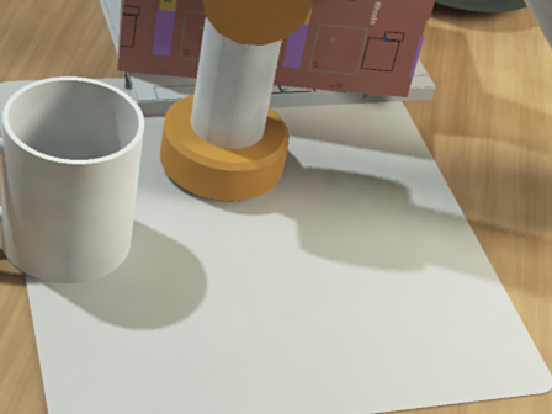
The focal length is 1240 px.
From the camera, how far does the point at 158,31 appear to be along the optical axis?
0.905m

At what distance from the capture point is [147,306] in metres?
0.771

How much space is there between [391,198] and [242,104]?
0.139 m

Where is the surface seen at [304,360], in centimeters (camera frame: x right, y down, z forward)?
(1.8, 9.4, 75.8)

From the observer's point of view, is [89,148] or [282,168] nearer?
[89,148]

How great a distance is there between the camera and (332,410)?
732 mm

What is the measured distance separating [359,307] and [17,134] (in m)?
0.242

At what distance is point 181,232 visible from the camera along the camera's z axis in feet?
2.710

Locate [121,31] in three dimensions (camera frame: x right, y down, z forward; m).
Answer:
(-0.113, -0.128, 0.903)

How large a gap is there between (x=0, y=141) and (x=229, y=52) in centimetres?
15.8

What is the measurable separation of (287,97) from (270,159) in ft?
0.362

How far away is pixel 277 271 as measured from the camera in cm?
81.3

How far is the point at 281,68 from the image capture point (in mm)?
934

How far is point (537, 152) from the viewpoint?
3.149ft

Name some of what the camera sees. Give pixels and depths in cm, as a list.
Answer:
- mug [56,196]: 72.7 cm

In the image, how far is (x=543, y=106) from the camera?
100.8 cm
